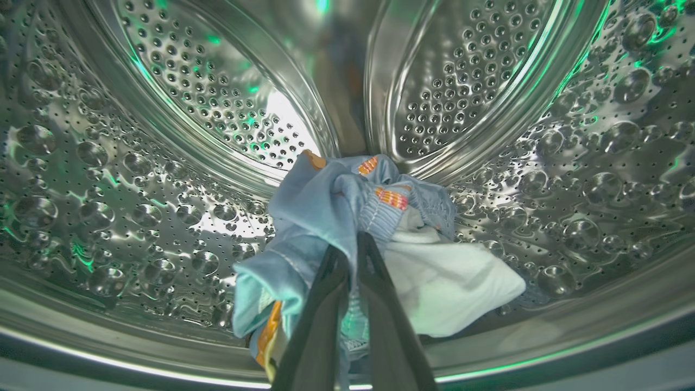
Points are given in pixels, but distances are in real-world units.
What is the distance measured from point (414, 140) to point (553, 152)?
0.530ft

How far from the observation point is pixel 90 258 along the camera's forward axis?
23.0cm

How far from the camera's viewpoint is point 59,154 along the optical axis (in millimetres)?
234

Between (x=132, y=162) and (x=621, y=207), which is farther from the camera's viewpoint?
(x=132, y=162)

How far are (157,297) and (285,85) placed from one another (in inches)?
10.37

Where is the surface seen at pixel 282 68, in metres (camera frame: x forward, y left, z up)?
(0.300, 0.073, 0.157)

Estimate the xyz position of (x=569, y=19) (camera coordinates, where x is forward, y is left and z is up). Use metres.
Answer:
(0.251, -0.220, 0.186)

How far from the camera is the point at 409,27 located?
0.267m

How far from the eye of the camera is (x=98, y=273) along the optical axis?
23.0 cm

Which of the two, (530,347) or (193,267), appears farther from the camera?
(193,267)

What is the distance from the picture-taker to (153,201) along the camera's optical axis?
29.5 cm

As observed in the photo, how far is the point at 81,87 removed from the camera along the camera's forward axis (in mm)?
264

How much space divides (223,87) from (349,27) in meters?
0.173

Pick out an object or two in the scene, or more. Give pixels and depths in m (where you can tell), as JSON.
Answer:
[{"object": "clothes", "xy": [320, 206]}, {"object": "drum", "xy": [136, 190], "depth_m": 0.286}]

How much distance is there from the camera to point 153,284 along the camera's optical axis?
257 mm

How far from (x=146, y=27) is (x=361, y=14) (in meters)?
0.239

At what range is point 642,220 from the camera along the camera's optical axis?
18.1 centimetres

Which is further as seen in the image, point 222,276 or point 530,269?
point 222,276
